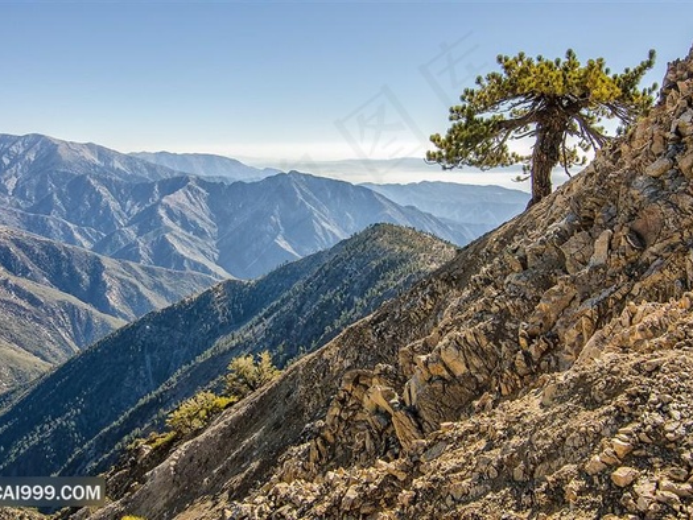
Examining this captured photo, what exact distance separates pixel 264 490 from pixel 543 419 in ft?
38.2

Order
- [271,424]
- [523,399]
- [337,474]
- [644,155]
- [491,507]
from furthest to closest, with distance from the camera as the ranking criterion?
[271,424], [644,155], [337,474], [523,399], [491,507]

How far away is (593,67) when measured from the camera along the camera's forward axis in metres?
25.0

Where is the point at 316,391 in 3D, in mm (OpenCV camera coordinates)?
(-1477, 6387, 25693)

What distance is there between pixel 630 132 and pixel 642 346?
1173 cm

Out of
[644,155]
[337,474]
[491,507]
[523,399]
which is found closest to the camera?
[491,507]

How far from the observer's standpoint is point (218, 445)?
2998 centimetres

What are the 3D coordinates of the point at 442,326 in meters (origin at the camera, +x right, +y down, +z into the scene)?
(3.30, 2.29, 18.13)

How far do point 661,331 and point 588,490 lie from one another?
3.68m

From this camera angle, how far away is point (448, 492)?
9.51 metres

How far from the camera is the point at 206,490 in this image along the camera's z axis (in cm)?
2543

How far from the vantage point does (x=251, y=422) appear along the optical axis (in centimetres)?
2995

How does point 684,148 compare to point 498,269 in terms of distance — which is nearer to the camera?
point 684,148

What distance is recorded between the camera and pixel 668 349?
354 inches

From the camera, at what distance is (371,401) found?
16598mm

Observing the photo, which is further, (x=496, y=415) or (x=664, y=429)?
(x=496, y=415)

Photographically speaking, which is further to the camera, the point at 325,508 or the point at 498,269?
the point at 498,269

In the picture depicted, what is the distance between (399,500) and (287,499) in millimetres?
4147

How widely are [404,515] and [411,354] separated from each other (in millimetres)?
8107

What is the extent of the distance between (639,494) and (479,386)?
7.66 meters

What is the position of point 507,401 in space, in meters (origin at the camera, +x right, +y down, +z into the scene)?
(3.47, 3.06, 11.44)

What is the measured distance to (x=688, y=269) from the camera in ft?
38.0

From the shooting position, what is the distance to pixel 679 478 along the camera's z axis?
22.2 feet
